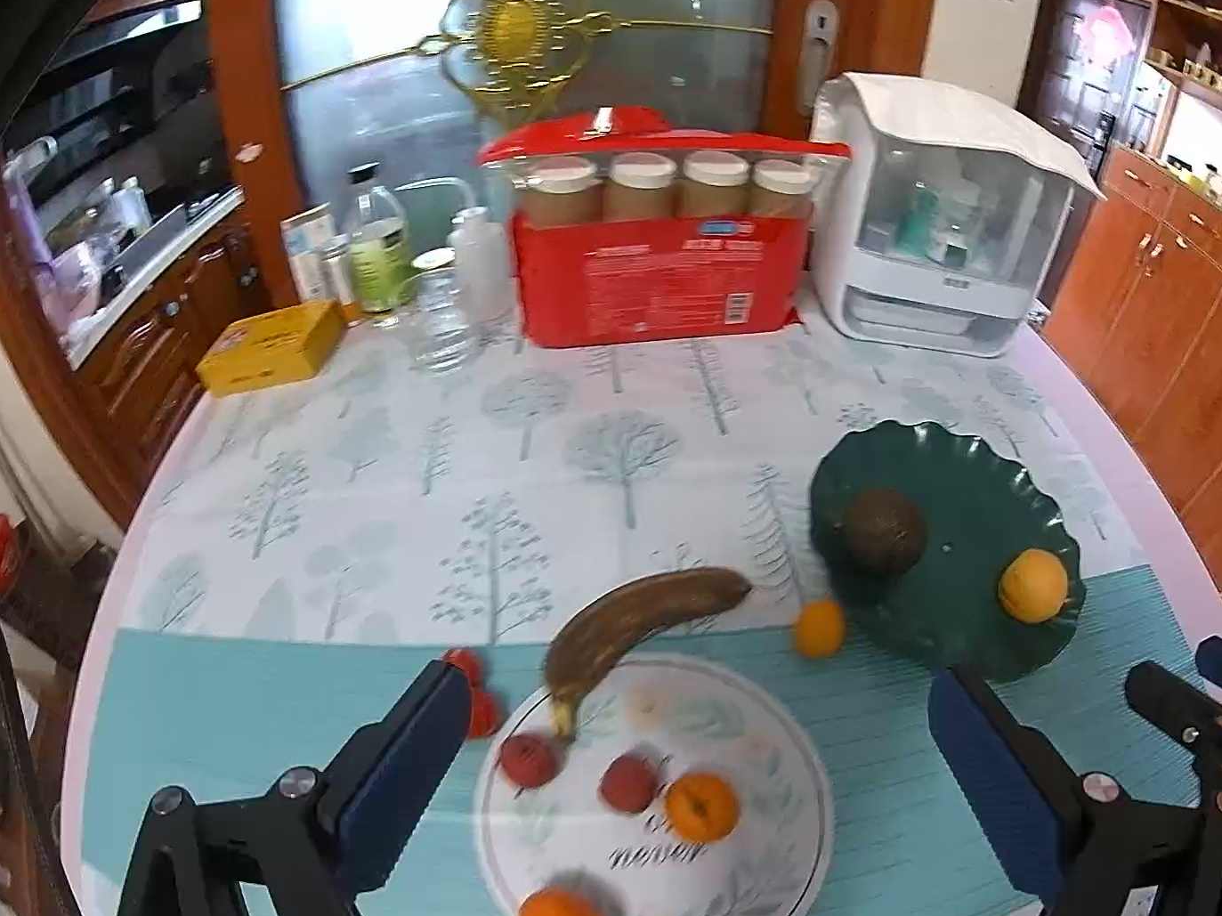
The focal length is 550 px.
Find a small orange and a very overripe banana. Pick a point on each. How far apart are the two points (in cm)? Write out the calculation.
Small orange: pixel (820, 627), depth ≈ 32.5 cm
Very overripe banana: pixel (640, 622), depth ≈ 31.7 cm
Difference across the image ≈ 10.9 cm
Depth difference = 32.5 − 31.7 = 0.8 cm
Total distance = √(difference across the image² + depth difference²) = √(10.9² + 0.8²) = 10.9 cm
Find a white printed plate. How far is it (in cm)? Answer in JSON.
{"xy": [769, 880], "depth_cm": 25.0}
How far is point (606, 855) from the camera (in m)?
0.25
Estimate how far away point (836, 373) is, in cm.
53.2
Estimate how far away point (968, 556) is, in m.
0.39
